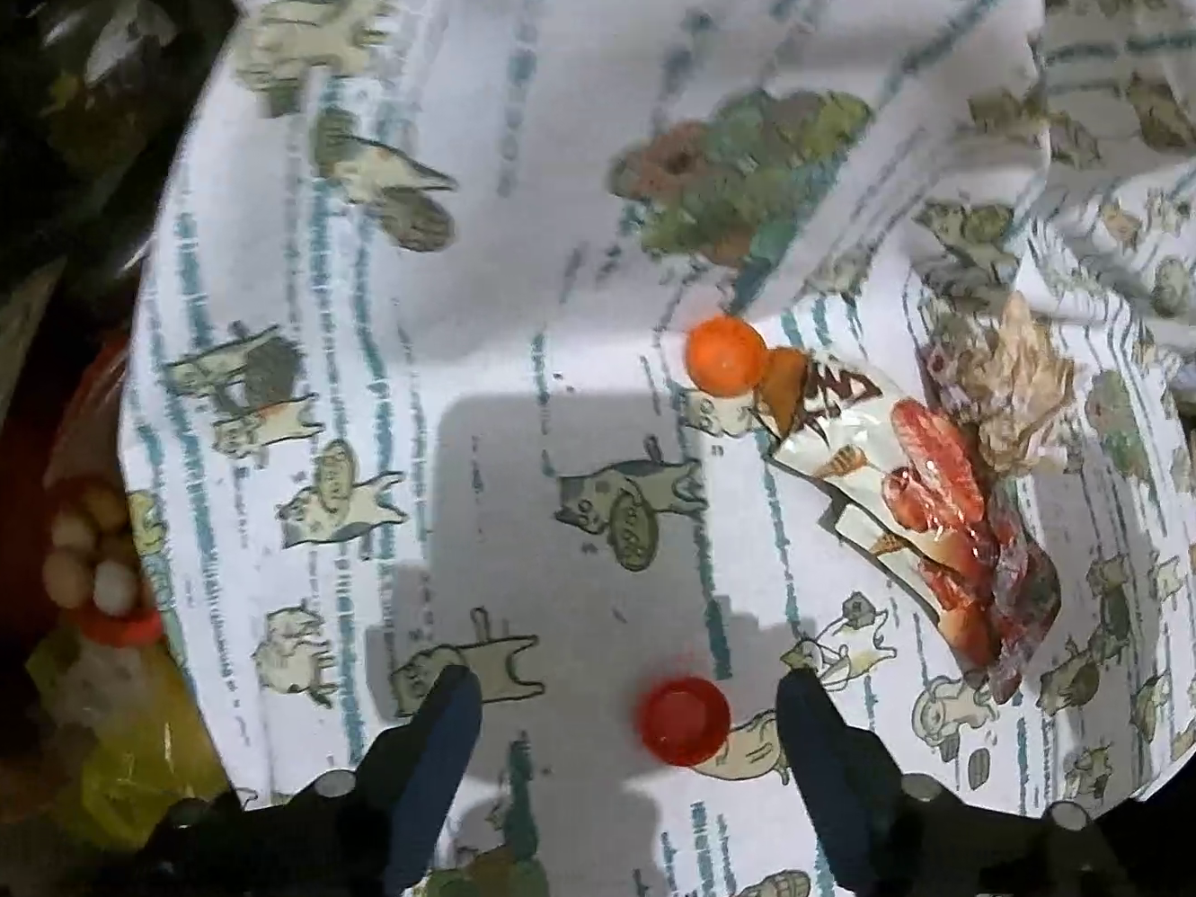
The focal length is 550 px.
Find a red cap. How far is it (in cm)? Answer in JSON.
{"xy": [685, 720], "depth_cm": 17.0}
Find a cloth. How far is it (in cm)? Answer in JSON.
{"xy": [471, 173], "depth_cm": 10.0}
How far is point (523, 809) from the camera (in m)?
0.166
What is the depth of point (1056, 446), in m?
0.180
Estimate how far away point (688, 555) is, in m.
0.191
